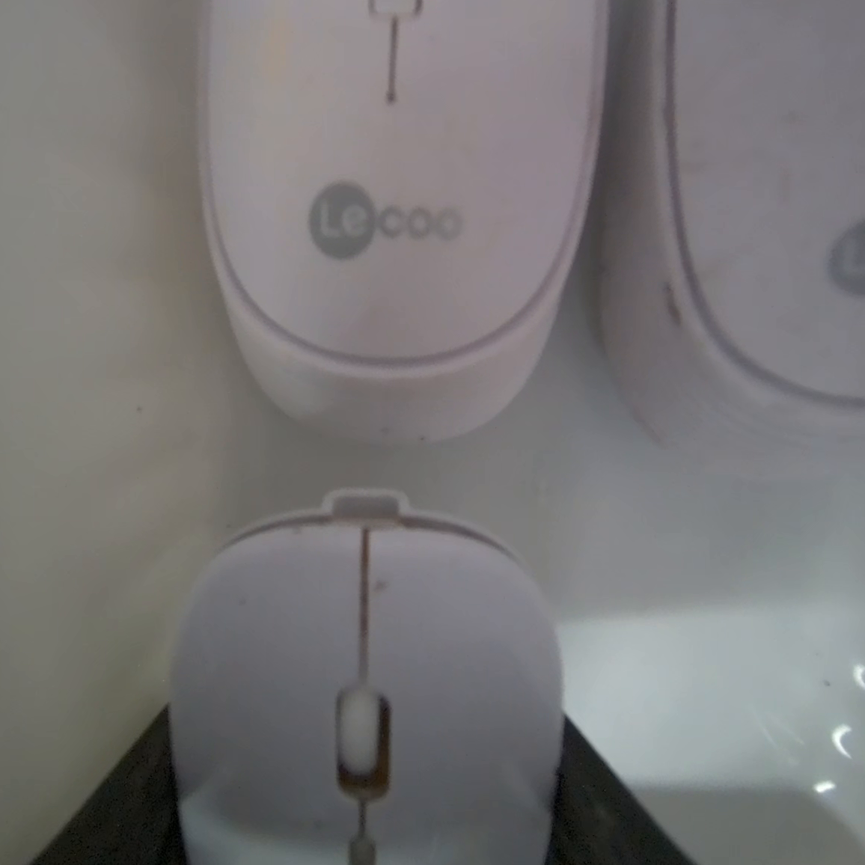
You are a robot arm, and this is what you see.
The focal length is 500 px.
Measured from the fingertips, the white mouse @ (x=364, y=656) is 4 cm away.
